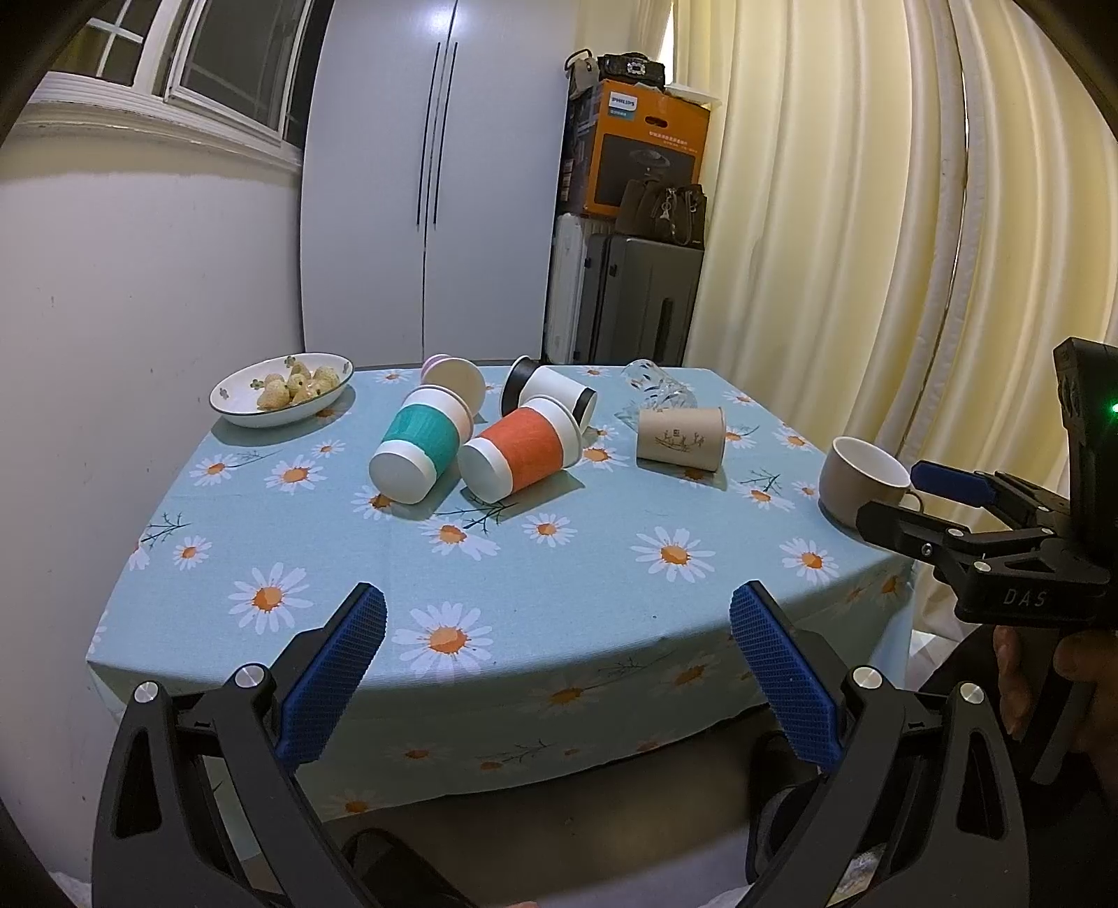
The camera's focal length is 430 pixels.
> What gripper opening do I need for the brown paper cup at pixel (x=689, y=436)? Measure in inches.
2.3in
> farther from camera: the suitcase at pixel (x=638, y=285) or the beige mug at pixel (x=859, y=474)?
The suitcase
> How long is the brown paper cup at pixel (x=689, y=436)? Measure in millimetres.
88mm
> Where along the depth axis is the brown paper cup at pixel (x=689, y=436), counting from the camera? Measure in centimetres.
41.2cm
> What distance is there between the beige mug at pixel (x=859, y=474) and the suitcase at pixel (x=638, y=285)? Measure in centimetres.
108.5cm
